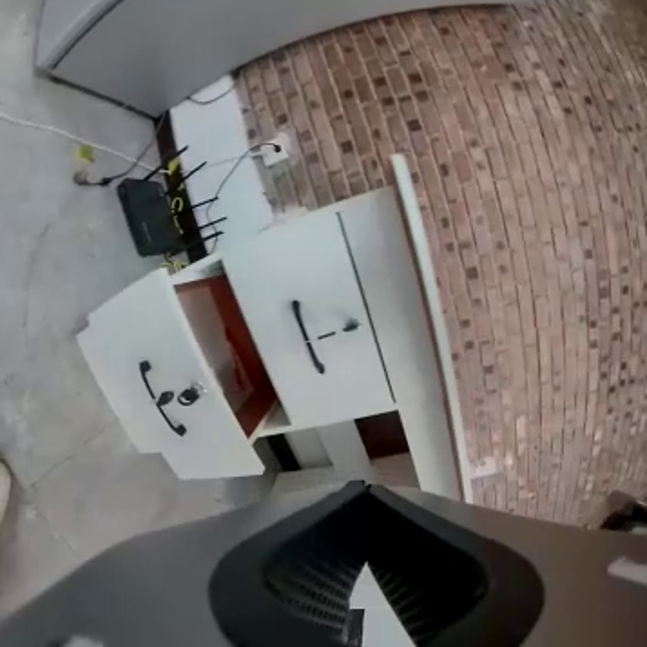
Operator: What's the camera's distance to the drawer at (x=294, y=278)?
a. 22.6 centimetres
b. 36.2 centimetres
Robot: b
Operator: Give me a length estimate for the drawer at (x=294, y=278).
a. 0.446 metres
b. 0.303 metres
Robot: b
